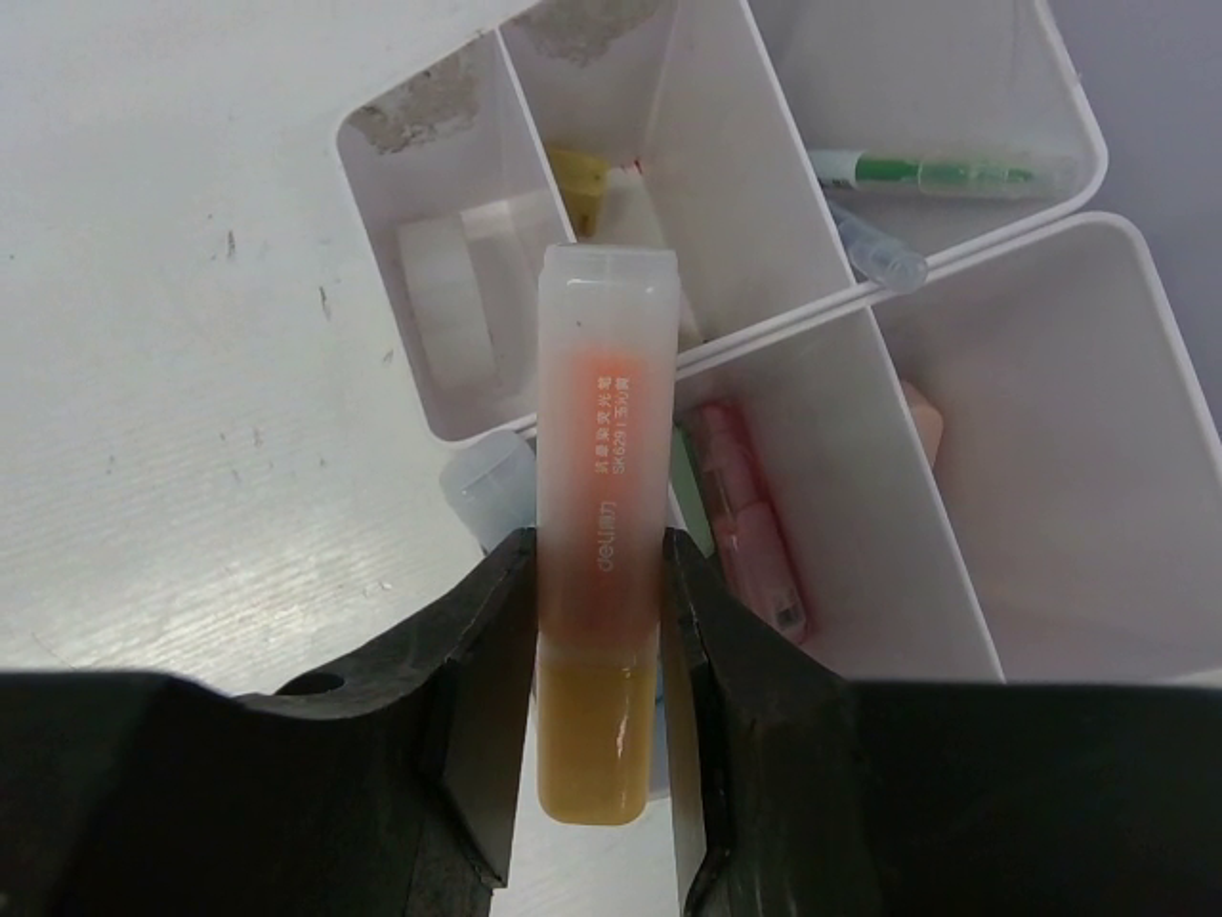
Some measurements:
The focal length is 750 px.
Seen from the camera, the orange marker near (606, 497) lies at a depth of 0.131 metres.
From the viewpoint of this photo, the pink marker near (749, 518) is 0.249 metres away.
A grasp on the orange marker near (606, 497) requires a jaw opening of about 0.022 metres.
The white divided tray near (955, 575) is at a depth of 0.158 metres.
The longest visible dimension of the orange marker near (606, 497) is 0.108 metres.
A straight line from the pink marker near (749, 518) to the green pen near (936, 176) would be 0.120 metres long.
